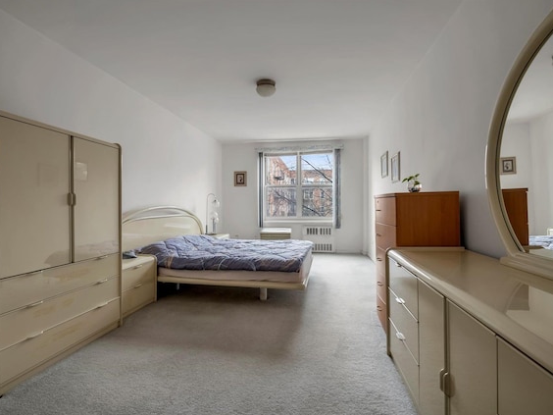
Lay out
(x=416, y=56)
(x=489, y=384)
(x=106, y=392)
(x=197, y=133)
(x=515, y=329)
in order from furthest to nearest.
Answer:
(x=197, y=133), (x=416, y=56), (x=106, y=392), (x=489, y=384), (x=515, y=329)

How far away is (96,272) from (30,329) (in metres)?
0.56

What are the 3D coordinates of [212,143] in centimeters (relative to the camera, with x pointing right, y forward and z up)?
(-143, 603, 141)

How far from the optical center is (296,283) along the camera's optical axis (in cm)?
287

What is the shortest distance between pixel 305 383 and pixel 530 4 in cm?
231

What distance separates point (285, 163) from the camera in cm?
648

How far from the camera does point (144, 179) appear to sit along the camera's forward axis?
12.1 ft

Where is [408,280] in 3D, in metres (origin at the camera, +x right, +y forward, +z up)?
(0.72, 1.48, -0.40)

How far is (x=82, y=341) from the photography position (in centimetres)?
208

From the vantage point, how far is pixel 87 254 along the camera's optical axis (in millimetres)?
2136

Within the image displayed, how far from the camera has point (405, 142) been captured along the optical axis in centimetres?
323

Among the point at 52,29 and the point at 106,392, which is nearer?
the point at 106,392

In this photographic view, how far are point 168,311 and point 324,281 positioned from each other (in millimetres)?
2097

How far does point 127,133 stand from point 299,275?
2.71 metres

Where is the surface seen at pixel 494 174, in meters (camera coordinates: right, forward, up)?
(1.13, 1.40, 0.17)

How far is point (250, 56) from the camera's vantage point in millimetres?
2697

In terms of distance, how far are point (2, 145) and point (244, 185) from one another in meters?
5.02

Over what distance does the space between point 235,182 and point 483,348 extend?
608cm

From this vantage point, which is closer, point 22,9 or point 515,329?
point 515,329

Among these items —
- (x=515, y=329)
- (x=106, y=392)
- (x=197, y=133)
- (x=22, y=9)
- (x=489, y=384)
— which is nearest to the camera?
(x=515, y=329)

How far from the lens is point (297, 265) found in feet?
9.43

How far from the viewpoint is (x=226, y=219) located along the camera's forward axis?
260 inches

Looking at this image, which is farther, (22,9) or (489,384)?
(22,9)
